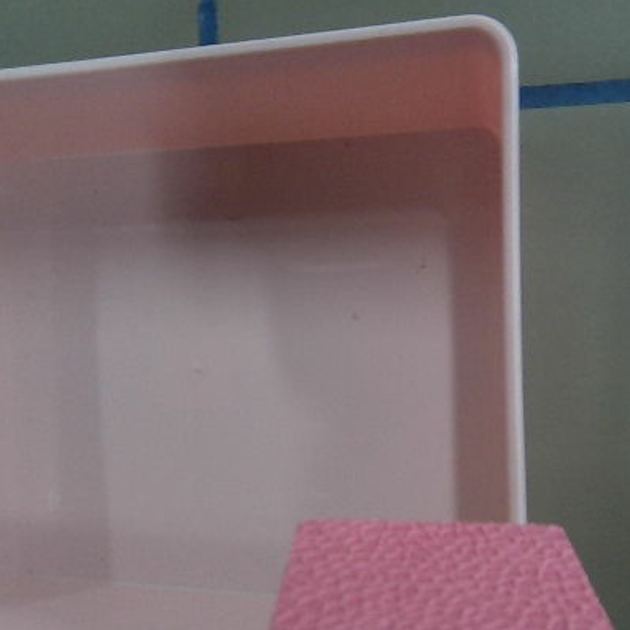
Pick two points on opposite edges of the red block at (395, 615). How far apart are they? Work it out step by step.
Real span ≈ 5.1 cm
Edges: (271, 615), (606, 615)
Apparent span = 606 - 271 = 335 px
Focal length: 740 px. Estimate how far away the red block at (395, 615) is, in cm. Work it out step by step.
Distance from the camera = focal length × real span / apparent span = 740 × 5.1 / 335 = 11.3 cm
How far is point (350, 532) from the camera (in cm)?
13.9
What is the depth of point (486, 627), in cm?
11.0
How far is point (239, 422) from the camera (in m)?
0.365
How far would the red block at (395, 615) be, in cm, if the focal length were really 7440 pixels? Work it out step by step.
Distance from the camera = focal length × real span / apparent span = 7440 × 5.1 / 335 = 113.3 cm
